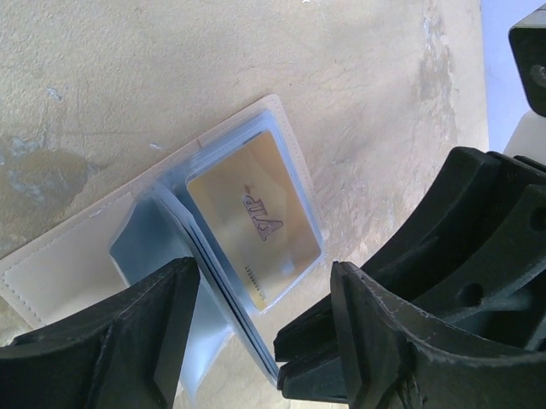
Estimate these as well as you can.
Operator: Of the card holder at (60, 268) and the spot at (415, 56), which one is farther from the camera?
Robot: The spot at (415, 56).
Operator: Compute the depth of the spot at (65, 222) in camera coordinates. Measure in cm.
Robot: Approx. 14.8 cm.
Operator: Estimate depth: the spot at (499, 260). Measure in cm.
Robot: Approx. 12.0 cm.
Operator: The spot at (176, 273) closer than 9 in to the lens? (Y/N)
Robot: Y.
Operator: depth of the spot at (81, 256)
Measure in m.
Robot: Approx. 0.153 m.
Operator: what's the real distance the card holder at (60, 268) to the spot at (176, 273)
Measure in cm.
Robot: Approx. 5.9 cm.
